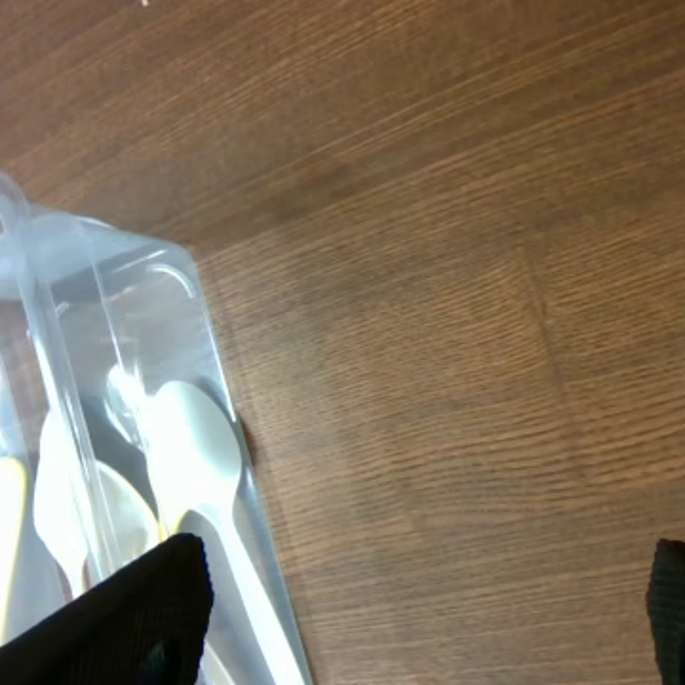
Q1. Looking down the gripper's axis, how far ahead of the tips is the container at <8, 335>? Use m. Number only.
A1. 0.226

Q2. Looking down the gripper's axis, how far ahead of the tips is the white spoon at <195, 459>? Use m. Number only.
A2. 0.159

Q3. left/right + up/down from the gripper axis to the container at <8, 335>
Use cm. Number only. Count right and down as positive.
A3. [-22.6, 6.2]

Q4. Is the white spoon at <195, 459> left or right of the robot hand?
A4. left

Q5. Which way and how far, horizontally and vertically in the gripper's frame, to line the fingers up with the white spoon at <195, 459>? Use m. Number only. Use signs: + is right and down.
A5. [-0.106, 0.093]

